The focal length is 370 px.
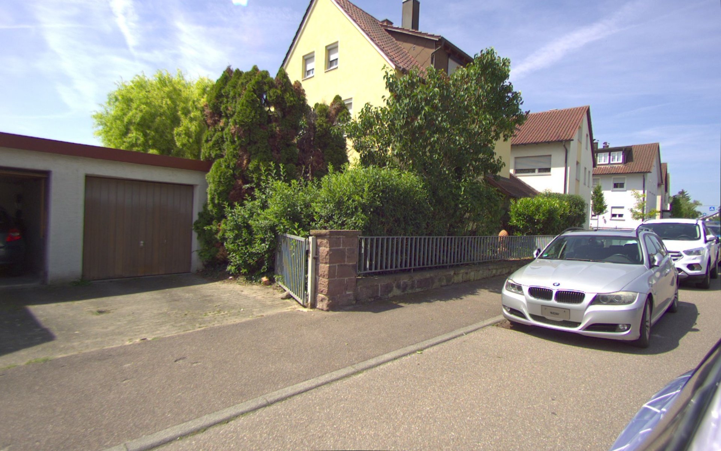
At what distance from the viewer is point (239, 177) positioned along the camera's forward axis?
8.70 m

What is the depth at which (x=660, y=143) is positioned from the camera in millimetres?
38570

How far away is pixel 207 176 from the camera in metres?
8.77

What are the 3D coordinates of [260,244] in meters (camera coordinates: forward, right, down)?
(7.93, -2.03, 0.47)

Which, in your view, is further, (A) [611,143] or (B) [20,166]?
(A) [611,143]

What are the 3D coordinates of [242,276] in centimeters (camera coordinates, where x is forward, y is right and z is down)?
(845, -258, 119)

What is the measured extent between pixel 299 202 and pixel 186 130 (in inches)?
309

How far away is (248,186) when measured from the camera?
8693 mm

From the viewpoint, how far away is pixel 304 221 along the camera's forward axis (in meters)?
7.20

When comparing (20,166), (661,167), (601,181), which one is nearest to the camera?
(20,166)

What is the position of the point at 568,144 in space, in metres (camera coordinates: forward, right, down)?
(24.56, 14.03, -4.87)

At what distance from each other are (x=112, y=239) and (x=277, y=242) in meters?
3.59

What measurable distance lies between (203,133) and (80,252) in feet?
12.4

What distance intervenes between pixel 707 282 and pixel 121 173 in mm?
13590

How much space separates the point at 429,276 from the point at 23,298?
711cm

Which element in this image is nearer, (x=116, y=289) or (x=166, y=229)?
(x=116, y=289)

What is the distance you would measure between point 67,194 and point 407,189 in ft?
21.8

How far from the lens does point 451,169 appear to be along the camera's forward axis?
1030 cm

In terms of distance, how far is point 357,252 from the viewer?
6.52 metres

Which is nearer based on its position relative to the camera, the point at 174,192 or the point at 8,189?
the point at 174,192

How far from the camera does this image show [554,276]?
497 cm

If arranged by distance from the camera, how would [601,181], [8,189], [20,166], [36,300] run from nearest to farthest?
[36,300] < [20,166] < [8,189] < [601,181]

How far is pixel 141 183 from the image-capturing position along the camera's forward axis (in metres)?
8.42
